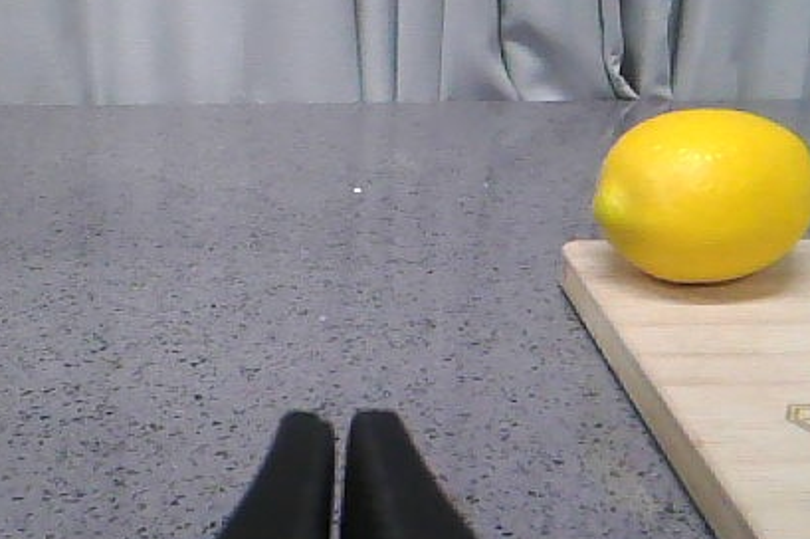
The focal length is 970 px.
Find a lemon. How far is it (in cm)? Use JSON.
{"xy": [708, 193], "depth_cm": 34.0}
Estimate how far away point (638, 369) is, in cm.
31.8
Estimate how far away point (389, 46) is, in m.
0.723
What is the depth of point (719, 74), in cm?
73.8
